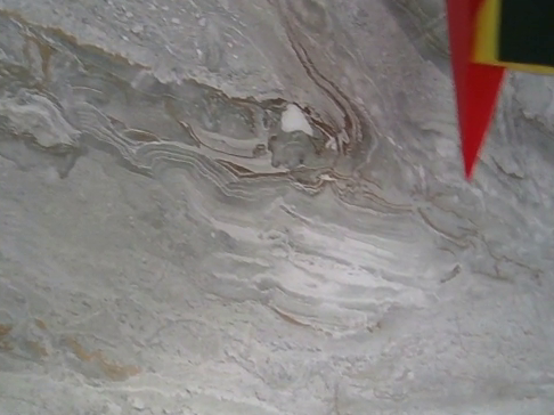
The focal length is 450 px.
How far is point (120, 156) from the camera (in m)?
0.204
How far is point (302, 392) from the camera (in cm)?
23.1
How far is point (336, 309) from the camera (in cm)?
25.0
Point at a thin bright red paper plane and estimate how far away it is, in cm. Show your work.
Location: (477, 80)
Edge pixels: (456, 89), (501, 84)
Size in pixels = √((501 - 456)² + (89 - 84)²) = 45 px
Real size ≈ 2.4 cm
Distance = focal length × real size / size in pixels = 450 × 2.4 / 45 = 24.0 cm
